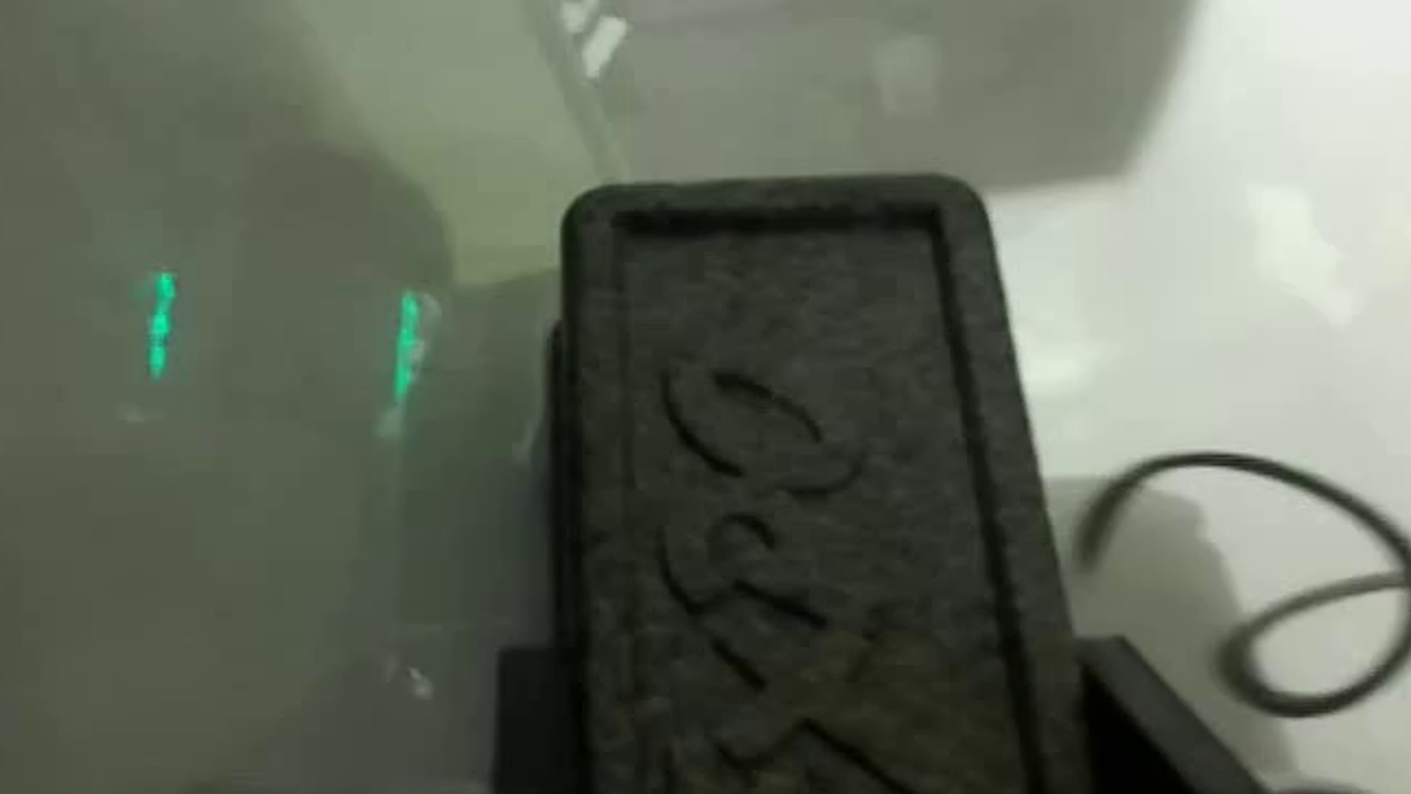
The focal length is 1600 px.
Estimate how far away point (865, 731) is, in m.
0.149
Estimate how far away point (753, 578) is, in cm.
15.8
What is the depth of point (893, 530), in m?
0.162
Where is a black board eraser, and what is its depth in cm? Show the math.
Location: (843, 644)
Edges: (571, 688), (1064, 597)
Size in pixels = √((1064 - 571)² + (688 - 597)²) = 501 px
Actual size ≈ 5.0 cm
Depth = focal length × actual size / size in pixels = 1600 × 5.0 / 501 = 16.0 cm
